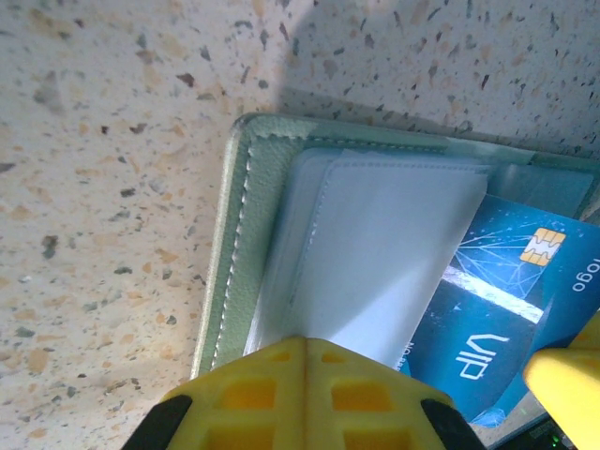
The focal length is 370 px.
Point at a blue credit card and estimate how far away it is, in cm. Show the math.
Pixel: (517, 292)
Edges: (444, 275), (568, 342)
Span in pixels = sqrt((568 - 444)^2 + (342 - 275)^2) = 141 px
Actual span: about 4.6 cm
Distance from the camera = focal length * actual span / span in pixels = 370 * 4.6 / 141 = 12.1 cm
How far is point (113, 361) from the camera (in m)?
0.076
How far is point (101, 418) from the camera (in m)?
0.082
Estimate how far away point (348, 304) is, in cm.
9.8
